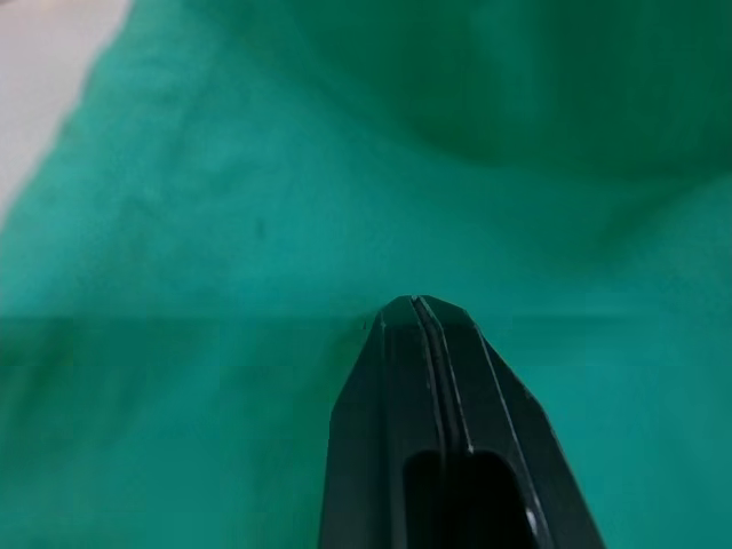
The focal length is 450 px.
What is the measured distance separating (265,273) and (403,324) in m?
0.037

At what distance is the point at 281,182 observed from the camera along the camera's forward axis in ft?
0.351

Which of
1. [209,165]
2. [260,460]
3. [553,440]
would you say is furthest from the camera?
[209,165]

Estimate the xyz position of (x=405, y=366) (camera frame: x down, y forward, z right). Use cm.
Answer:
(1.4, 6.7, 0.6)

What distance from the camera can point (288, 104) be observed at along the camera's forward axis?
0.114 meters

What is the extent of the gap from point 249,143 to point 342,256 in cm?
3.7

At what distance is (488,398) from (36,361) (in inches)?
3.26

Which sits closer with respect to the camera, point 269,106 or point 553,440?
point 553,440

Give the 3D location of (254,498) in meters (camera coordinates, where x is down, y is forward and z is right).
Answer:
(0.040, 0.079, -0.020)

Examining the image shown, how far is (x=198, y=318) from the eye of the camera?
92 millimetres

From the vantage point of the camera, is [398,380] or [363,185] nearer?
[398,380]

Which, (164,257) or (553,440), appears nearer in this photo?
(553,440)

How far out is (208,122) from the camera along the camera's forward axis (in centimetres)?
11.1

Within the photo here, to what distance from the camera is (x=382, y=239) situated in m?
0.105

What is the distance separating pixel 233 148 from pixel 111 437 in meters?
0.068

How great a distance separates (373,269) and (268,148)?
0.040m

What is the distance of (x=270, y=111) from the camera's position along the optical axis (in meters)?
0.113

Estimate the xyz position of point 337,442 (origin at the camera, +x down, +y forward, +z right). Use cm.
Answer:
(2.3, 6.0, -0.4)

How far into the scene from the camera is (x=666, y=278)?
10.4 centimetres

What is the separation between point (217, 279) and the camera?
0.096 m

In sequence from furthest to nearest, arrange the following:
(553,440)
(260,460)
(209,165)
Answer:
(209,165) > (260,460) > (553,440)

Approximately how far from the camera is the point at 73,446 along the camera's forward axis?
81 millimetres

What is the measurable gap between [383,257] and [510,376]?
0.044 meters
